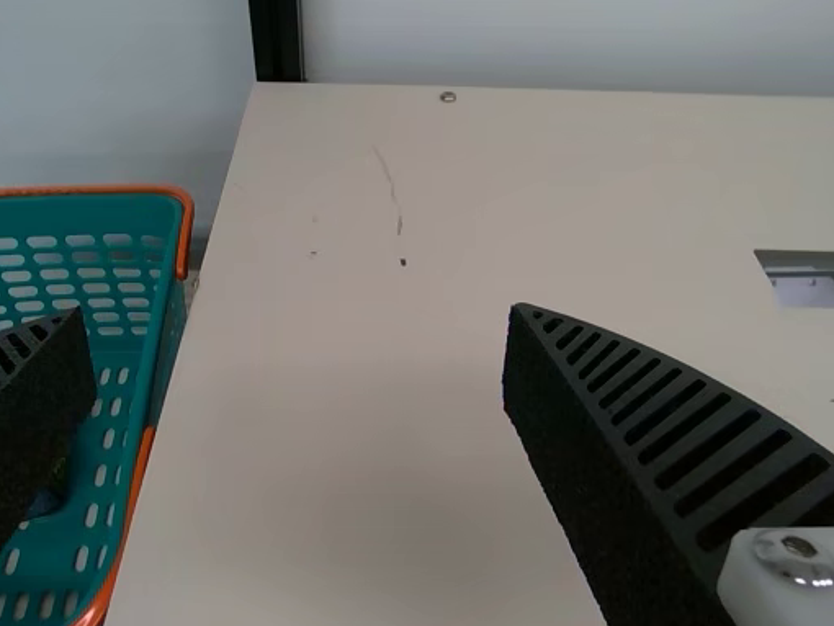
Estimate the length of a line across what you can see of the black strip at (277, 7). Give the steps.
Real size ≈ 4.0 cm
Opposite edges: (249, 9), (298, 6)
Apparent size = √((298 - 249)² + (9 - 6)²) = 49 px
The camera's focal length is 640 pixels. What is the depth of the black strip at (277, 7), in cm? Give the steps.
Depth = focal length × real size / apparent size = 640 × 4.0 / 49 = 52.2 cm
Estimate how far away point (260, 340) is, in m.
0.367
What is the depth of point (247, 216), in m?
0.440
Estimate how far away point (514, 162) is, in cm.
48.0
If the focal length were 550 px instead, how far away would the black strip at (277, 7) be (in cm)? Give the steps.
Depth = focal length × real size / apparent size = 550 × 4.0 / 49 = 44.9 cm
